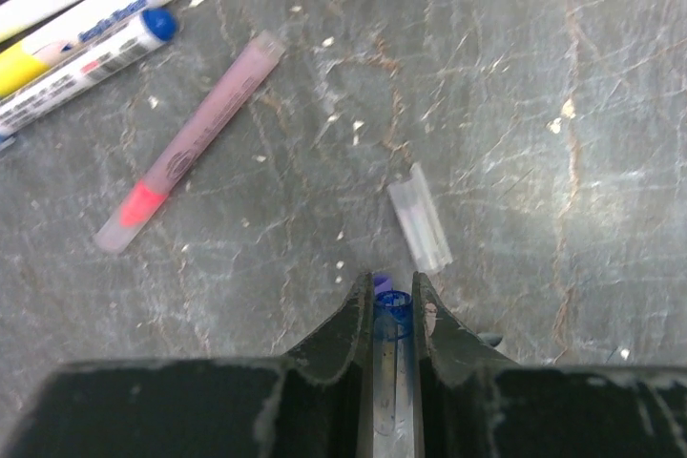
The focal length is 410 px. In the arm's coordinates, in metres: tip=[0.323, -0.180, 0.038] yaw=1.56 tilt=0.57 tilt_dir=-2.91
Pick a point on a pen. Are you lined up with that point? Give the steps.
Pen: at (260, 56)
Where the gripper would land: (405, 252)
Gap right in the image: about -0.050 m
Gap up in the image: about 0.077 m
Image right, in the arm's axes = (cos(yaw), sin(yaw)) = (cos(1.56), sin(1.56)) = (0.011, 1.000)
Image up, in the arm's axes = (-sin(yaw), cos(yaw)) = (-1.000, 0.011)
Move = gap right * image right + gap up * image up = -0.050 * (0.011, 1.000) + 0.077 * (-1.000, 0.011) = (-0.078, -0.049) m
Goal = tip + move = (0.323, -0.180) + (-0.078, -0.049) = (0.245, -0.229) m
Length of the move = sqrt((-0.078)^2 + (-0.049)^2) = 0.092 m
Lined up (within 0.02 m)? 0.092 >= 0.02, so no
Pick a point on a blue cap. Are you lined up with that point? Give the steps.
Blue cap: at (159, 21)
Where the gripper would land: (405, 252)
Gap right in the image: about -0.088 m
Gap up in the image: about 0.090 m
Image right, in the arm's axes = (cos(yaw), sin(yaw)) = (cos(1.56), sin(1.56)) = (0.011, 1.000)
Image up, in the arm's axes = (-sin(yaw), cos(yaw)) = (-1.000, 0.011)
Move = gap right * image right + gap up * image up = -0.088 * (0.011, 1.000) + 0.090 * (-1.000, 0.011) = (-0.091, -0.087) m
Goal = tip + move = (0.323, -0.180) + (-0.091, -0.087) = (0.232, -0.267) m
Length of the move = sqrt((-0.091)^2 + (-0.087)^2) = 0.126 m
Lined up (within 0.02 m)? 0.126 >= 0.02, so no
